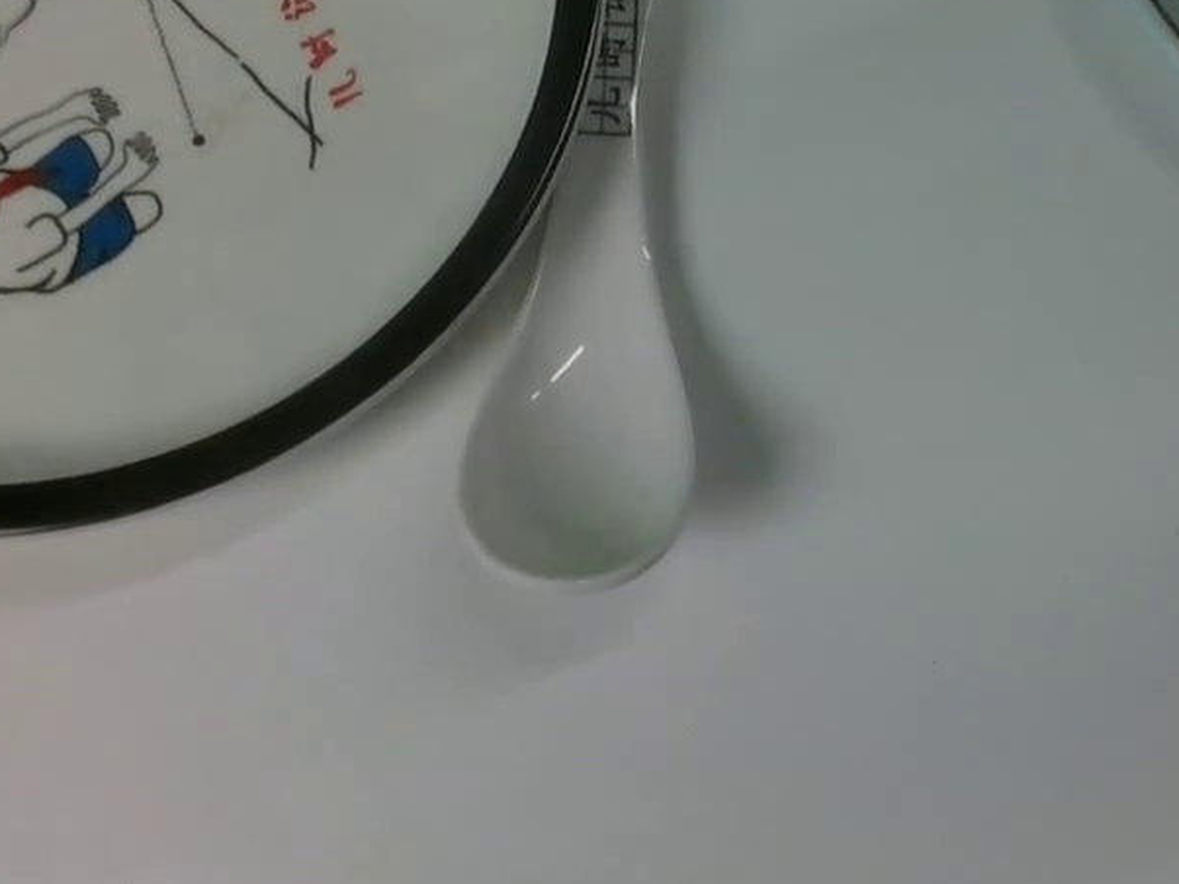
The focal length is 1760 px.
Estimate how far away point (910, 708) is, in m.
0.29
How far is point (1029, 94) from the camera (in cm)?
31.8
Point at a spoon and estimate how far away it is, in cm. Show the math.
Position in the image: (573, 491)
Opposite edges: (562, 583), (632, 93)
Apparent size = √((632 − 562)² + (583 − 93)²) = 495 px
Actual size ≈ 8.6 cm
Distance from the camera = focal length × actual size ÷ apparent size = 1760 × 8.6 ÷ 495 = 30.6 cm
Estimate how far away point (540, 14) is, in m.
0.30
